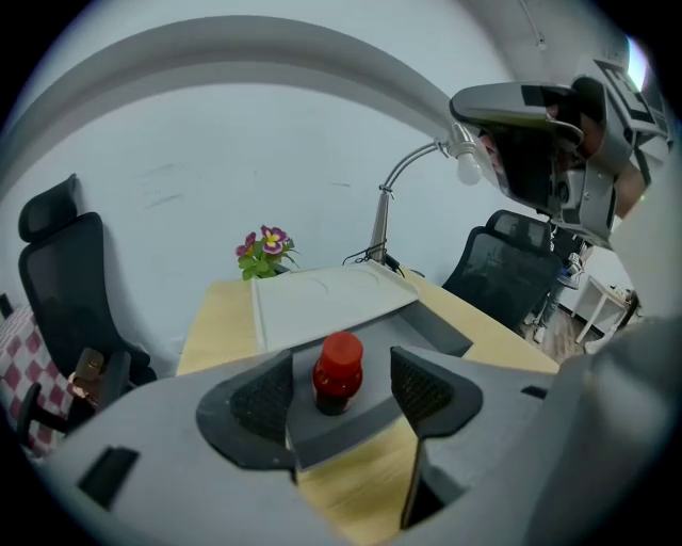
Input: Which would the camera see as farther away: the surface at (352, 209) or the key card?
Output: not visible
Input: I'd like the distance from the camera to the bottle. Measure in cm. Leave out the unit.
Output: 10.5
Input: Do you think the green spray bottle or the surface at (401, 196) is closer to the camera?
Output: not in this picture
